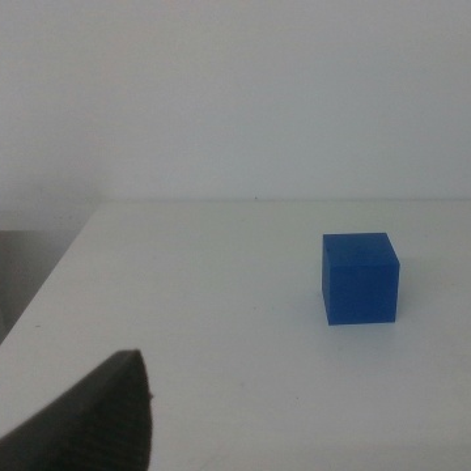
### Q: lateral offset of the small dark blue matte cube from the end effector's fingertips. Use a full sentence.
I need to move sideways to line up with the small dark blue matte cube, and the move is 2.8cm right.

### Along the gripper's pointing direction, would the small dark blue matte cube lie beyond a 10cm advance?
Yes.

